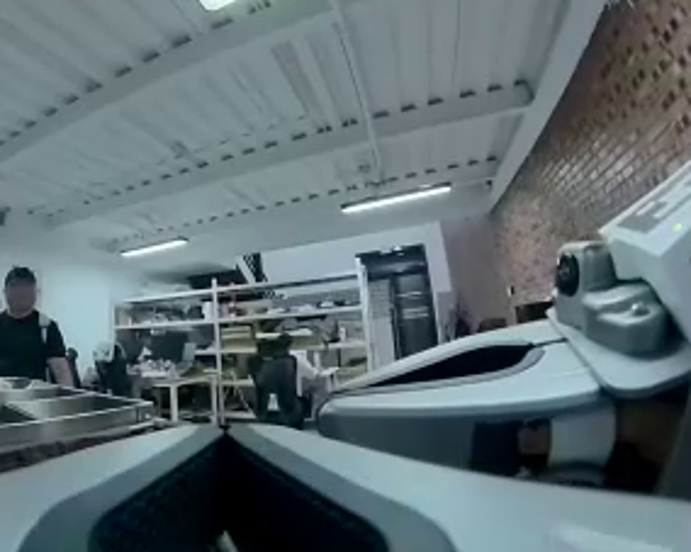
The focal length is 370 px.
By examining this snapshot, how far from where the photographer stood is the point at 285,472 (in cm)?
8.2

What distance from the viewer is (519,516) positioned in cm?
6.6

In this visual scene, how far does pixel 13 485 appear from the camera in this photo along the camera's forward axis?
0.050 meters

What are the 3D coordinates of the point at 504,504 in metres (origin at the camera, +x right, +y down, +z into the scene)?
(0.034, 0.044, 0.070)

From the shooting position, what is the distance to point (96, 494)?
56 mm

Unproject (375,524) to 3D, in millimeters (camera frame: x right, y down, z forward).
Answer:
(8, 45, 64)

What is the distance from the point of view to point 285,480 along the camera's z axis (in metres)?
0.082

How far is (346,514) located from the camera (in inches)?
2.72

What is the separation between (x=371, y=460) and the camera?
89mm

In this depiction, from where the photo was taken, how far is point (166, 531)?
0.237 ft

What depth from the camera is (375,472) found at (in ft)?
0.272

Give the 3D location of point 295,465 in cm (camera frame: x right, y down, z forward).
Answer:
(-1.0, 4.5, 8.4)
